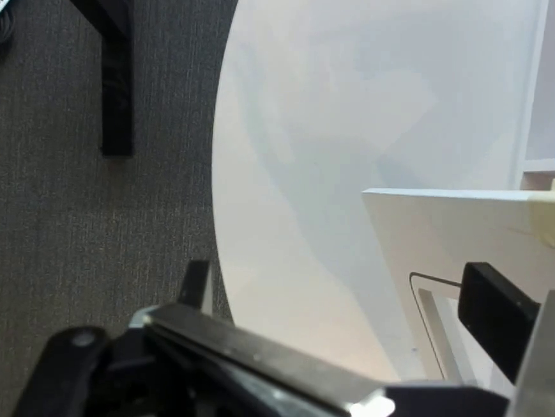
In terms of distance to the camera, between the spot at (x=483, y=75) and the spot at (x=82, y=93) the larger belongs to the spot at (x=82, y=93).
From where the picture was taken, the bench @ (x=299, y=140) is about 0.42 m away.
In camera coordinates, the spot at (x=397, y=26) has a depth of 0.42 m.
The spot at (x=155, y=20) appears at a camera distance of 1.10 m.
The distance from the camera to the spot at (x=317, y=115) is 0.42 m.
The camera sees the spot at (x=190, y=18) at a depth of 1.11 m.
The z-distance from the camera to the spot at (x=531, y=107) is 0.40 m.
